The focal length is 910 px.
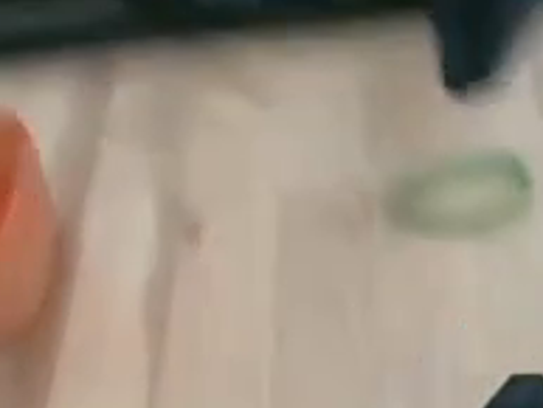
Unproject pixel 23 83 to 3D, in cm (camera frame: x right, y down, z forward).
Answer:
(-13.6, -6.8, 56.7)

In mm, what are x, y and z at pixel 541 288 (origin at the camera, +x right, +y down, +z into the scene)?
(121, 38, 396)

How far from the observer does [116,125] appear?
1.728 feet

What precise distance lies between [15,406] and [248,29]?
0.855 feet

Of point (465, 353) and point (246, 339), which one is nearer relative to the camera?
point (465, 353)

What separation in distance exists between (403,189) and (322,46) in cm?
12.9

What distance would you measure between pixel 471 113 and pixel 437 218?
77mm

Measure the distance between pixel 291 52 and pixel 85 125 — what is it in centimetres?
12.0

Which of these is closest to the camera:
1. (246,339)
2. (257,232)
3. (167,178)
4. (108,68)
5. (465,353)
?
(465,353)

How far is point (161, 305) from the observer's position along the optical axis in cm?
43.2

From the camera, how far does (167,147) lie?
50.6 centimetres

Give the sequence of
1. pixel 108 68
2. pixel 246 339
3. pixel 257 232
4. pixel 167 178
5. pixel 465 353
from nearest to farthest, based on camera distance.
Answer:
pixel 465 353 < pixel 246 339 < pixel 257 232 < pixel 167 178 < pixel 108 68

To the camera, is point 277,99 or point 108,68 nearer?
point 277,99

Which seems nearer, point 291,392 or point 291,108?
point 291,392

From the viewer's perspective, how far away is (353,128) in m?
0.49

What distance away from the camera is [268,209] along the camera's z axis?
461 mm

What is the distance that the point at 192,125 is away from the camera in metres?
0.52

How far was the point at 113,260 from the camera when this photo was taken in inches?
17.98

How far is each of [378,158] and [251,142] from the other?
2.76 inches

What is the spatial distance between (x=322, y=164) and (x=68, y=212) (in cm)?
12.7

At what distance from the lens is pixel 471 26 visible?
0.14m

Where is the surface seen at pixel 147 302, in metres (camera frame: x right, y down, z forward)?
(-0.054, 0.045, 0.435)

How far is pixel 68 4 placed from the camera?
58.2 centimetres
